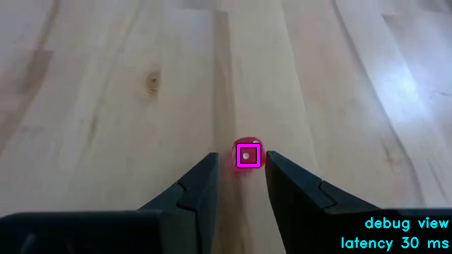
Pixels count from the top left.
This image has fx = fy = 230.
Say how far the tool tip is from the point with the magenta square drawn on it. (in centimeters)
0.5 cm
